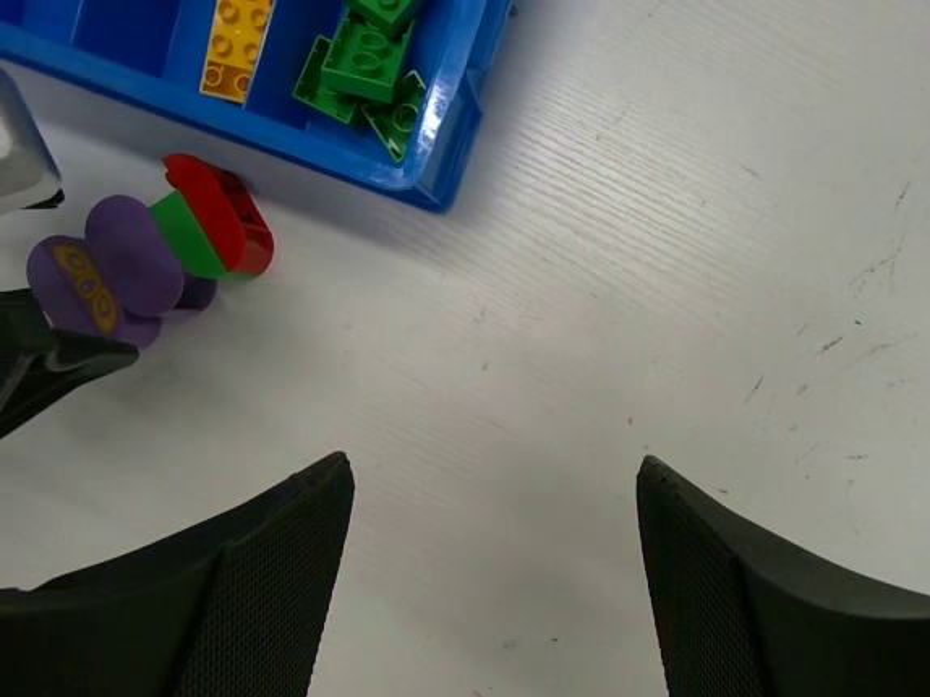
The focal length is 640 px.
If the photo is revealed on screen with a downward wipe, which of the purple oval lego located at column 138, row 266 or the green brick located at column 365, row 60 shows up first?
the green brick
Which way should a wrist camera swing, right or left, to re-center its view from the green brick located at column 365, row 60 to the purple oval lego located at column 138, row 266?
left
Which is safer from a crop that removes the bottom part of the photo, the purple oval lego located at column 138, row 266 or the green brick located at column 365, row 60?
the green brick
If a vertical crop line were drawn between the green brick located at column 365, row 60 and the purple oval lego located at column 138, row 266, which side, right or left, should you keep to retain the purple oval lego located at column 138, row 266?
left
